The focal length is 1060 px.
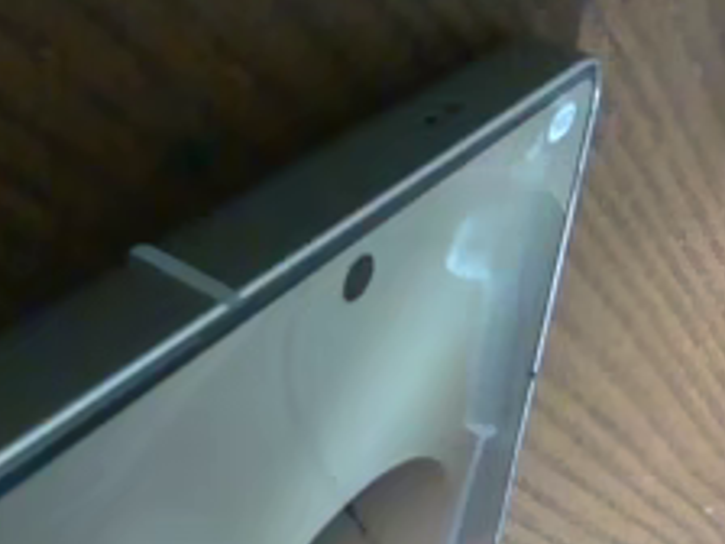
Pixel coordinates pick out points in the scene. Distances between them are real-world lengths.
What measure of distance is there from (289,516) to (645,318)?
0.06 meters

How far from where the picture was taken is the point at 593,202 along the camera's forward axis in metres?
0.11

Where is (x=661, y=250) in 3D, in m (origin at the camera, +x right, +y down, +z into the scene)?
(0.037, -0.003, 0.126)

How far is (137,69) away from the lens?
0.08 m

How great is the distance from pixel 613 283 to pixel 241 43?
2.45 inches

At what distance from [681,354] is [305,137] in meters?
0.08

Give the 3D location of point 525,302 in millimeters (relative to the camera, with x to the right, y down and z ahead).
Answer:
(18, 3, 112)

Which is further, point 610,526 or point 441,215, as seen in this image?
point 610,526

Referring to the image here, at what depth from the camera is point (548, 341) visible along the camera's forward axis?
0.12 m

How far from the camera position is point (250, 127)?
85mm

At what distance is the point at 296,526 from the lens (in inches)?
3.91

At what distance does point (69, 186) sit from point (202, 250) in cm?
1.1

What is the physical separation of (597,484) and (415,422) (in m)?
0.06

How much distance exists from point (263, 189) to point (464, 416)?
0.04 metres

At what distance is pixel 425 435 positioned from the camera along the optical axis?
110mm

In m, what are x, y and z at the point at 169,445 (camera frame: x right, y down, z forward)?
(-0.014, 0.013, 0.080)

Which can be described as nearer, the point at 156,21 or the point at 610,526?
the point at 156,21

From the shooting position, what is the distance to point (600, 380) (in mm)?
136

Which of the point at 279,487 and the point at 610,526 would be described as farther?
the point at 610,526

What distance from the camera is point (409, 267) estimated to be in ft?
0.30

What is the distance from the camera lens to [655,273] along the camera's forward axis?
0.13 metres
